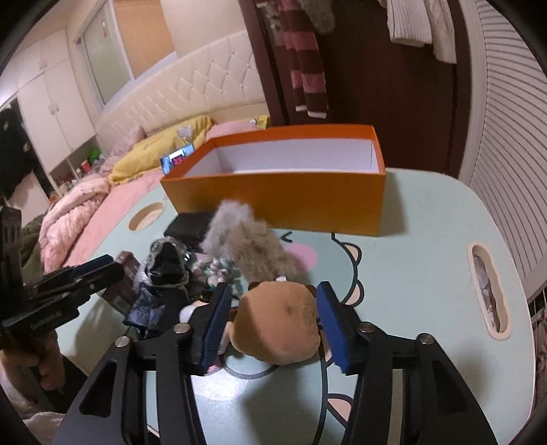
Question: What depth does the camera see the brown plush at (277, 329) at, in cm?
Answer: 10.8 cm

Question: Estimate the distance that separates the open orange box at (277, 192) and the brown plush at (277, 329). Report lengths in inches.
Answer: 4.5 in

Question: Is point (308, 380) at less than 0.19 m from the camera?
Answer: Yes

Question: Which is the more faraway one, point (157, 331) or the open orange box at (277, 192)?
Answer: The open orange box at (277, 192)

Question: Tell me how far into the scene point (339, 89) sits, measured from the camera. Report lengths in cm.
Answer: 60.6 cm

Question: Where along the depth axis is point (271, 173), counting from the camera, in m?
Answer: 0.167 m

